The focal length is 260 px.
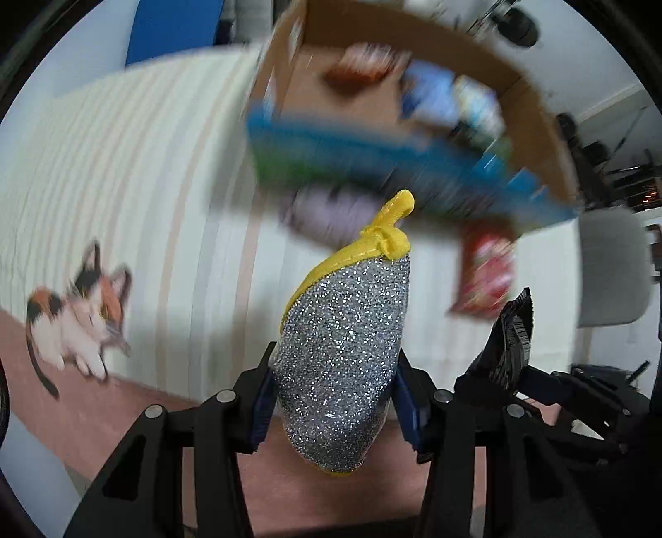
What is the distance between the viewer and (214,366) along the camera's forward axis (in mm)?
245

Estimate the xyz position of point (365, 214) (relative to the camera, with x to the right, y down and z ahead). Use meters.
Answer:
(0.029, -0.058, 0.230)

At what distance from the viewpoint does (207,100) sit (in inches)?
10.33

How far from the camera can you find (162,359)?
23.4 centimetres

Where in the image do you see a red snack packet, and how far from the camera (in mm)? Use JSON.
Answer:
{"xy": [488, 269], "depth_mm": 259}

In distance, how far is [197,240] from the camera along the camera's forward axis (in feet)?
0.827

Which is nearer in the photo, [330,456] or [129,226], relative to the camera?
[330,456]

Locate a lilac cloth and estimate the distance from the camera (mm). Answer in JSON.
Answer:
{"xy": [326, 215], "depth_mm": 232}

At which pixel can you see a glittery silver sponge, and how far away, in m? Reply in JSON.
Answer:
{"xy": [343, 352], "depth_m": 0.091}

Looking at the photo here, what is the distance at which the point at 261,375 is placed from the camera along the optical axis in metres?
0.093

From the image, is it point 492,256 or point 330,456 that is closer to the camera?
point 330,456

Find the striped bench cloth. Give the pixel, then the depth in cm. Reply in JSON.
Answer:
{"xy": [123, 215], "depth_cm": 23.6}

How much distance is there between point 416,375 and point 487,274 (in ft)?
0.743

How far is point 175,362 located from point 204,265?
11.9 centimetres

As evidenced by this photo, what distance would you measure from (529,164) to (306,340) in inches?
14.24

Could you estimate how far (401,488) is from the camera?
0.265 m

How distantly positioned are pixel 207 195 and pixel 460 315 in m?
0.346

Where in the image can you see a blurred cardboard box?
[533,123]

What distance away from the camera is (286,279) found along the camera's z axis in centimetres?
26.6

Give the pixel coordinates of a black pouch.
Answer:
[513, 335]

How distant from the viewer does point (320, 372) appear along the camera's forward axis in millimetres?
91

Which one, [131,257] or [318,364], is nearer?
[318,364]

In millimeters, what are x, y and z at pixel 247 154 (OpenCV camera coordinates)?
(-105, -146, 267)
